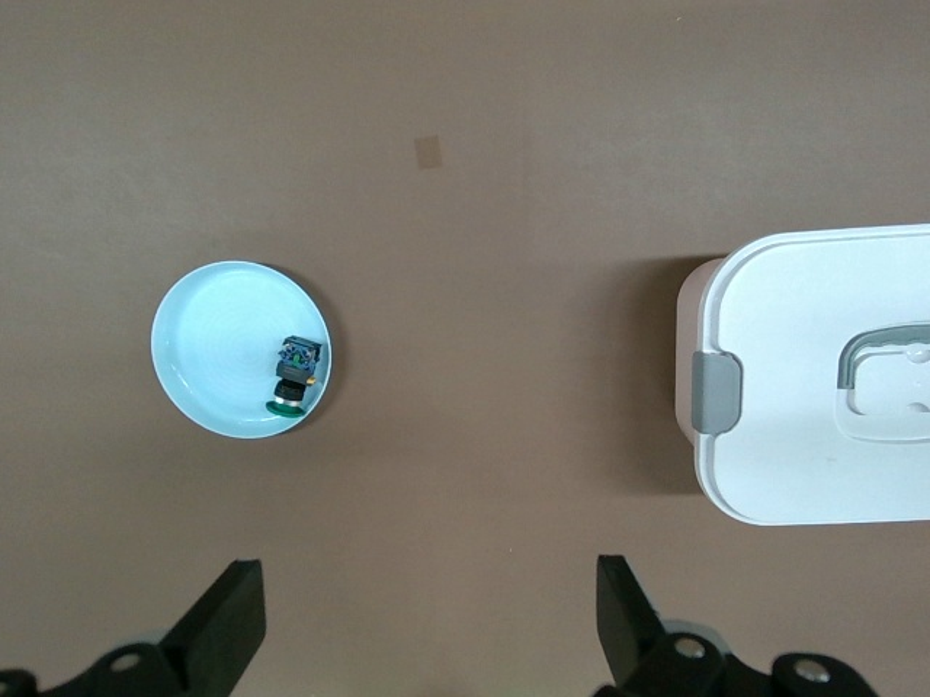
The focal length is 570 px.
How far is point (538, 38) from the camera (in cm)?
52.9
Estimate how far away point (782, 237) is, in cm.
41.6
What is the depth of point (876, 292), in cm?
41.5
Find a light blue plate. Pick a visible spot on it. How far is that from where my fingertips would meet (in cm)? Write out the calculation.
Where the fingertips would meet: at (434, 567), depth ≈ 16.4 cm
Light blue plate: at (224, 320), depth ≈ 58.3 cm
Ahead = object depth − fingertip depth = 58.3 − 16.4 = 41.9 cm
Right of the fingertips ≈ -24.4 cm
Down from the fingertips ≈ -9.8 cm
Straight-line distance = √(ahead² + right² + down²) = √(41.9² + (-24.4)² + (-9.8)²) = 49.5 cm
